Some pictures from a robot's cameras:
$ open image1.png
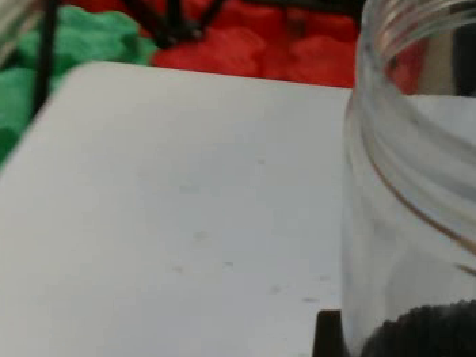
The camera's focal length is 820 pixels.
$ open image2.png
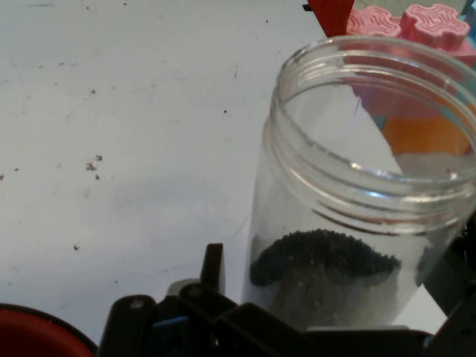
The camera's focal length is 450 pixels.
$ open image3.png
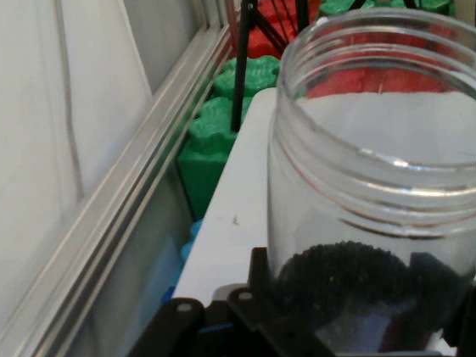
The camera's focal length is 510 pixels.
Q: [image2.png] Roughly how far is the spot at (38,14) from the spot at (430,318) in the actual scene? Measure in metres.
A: 0.473 m.
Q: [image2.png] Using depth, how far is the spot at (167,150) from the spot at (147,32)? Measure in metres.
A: 0.179 m.
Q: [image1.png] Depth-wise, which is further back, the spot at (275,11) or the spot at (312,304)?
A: The spot at (275,11).
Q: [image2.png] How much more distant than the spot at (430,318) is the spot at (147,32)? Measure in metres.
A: 0.206 m.
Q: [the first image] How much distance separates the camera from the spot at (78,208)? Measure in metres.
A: 0.630 m.
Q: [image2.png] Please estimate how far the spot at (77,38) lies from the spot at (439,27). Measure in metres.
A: 0.739 m.
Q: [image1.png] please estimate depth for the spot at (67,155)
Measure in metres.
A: 0.686 m.
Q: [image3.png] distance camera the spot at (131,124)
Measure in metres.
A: 0.836 m.
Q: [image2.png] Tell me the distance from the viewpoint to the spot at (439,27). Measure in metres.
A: 0.909 m.
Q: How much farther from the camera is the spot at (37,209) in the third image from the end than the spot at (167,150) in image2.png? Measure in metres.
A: 0.271 m.
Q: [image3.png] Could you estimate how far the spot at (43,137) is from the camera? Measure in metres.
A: 0.649 m.
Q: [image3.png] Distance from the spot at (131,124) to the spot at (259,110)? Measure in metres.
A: 0.213 m.
